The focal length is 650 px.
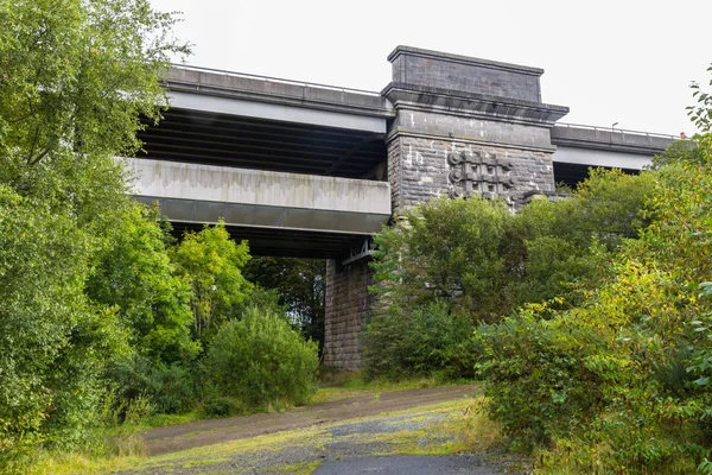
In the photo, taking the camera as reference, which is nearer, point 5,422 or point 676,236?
point 676,236

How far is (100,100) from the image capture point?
11.2m

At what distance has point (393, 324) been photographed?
2056cm

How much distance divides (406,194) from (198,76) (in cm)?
863

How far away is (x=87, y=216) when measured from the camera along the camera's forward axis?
36.7 ft

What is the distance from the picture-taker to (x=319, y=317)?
40500 millimetres

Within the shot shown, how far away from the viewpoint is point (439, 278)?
70.4ft

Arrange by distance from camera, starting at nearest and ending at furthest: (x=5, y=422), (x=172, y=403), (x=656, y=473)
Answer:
(x=656, y=473) → (x=5, y=422) → (x=172, y=403)

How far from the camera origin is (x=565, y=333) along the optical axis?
7.30 meters

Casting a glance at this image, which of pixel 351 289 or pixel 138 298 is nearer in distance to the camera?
pixel 138 298

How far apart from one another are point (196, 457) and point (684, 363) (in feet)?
23.4

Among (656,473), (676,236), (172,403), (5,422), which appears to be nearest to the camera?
(656,473)

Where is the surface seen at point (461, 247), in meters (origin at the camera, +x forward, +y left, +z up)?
(20.92, -3.40, -0.33)

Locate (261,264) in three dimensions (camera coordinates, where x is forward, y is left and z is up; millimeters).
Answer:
(40688, 5937, -1680)

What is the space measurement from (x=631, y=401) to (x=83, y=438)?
8.53m

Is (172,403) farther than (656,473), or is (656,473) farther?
(172,403)

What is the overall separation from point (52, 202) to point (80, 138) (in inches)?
68.6

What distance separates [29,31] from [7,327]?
14.2 ft

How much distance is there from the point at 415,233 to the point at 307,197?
14.4ft

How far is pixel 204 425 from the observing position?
15172 mm

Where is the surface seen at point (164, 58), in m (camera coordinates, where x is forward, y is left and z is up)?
(12.77, 3.78, 3.53)

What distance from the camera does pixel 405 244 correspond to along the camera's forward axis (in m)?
22.3

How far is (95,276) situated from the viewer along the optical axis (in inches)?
656
